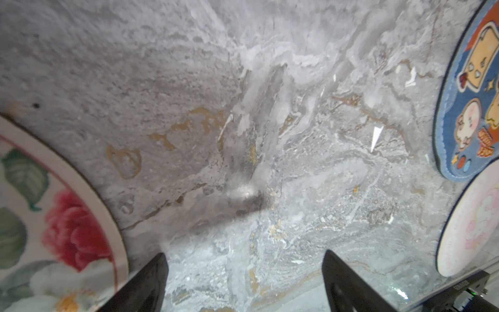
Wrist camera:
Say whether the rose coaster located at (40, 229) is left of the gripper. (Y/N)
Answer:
Y
